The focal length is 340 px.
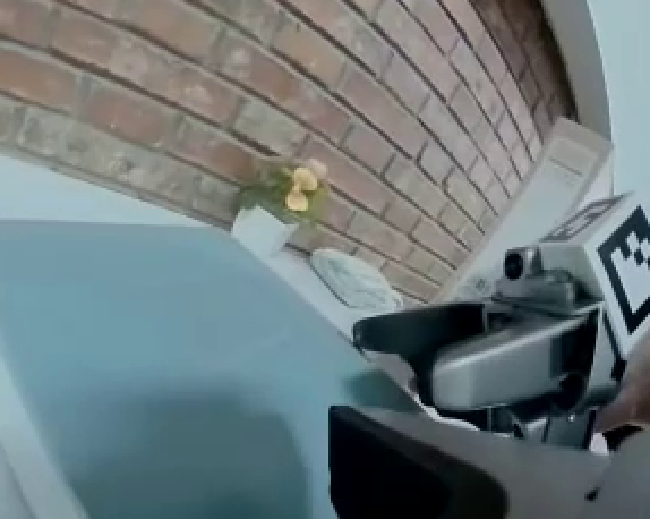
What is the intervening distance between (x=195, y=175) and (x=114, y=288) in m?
0.340

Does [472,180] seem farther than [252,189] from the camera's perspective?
Yes

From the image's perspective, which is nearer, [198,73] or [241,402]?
[241,402]

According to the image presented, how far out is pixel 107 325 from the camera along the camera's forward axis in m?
0.109

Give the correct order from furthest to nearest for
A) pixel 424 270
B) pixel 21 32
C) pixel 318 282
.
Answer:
pixel 424 270 → pixel 318 282 → pixel 21 32

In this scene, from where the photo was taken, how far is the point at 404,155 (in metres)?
0.645

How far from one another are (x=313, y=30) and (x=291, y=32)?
3.5cm

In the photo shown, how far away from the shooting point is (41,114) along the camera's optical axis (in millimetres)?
264

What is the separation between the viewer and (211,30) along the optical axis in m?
0.339

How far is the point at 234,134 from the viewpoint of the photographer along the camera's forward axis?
1.410 ft

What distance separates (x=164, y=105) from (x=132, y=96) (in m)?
0.040

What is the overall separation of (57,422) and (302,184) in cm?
40.9

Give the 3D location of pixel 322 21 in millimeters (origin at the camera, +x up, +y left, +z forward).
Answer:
(308, -21, 418)

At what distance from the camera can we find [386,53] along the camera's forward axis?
1.654 ft

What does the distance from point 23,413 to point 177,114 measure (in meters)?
0.384

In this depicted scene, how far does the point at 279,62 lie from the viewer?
41.3cm

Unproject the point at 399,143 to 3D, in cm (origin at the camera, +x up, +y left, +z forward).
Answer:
(19.6, -13.7, 62.2)

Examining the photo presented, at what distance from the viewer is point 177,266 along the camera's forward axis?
0.547 feet

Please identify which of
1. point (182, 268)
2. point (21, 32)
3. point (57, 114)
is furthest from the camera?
point (57, 114)

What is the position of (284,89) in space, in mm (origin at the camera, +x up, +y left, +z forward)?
(224, 40, 437)

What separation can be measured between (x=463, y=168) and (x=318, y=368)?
0.718m

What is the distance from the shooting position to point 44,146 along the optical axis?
283mm
